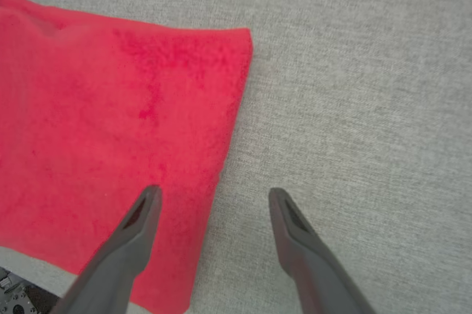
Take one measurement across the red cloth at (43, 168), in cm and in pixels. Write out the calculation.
Actual size ≈ 14.9 cm
Edge pixels: (23, 253), (80, 12)
Apparent size = √((80 − 23)² + (253 − 12)²) = 248 px
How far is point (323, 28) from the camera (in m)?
0.139
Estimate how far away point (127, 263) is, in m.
0.077
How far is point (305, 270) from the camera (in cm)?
7.4
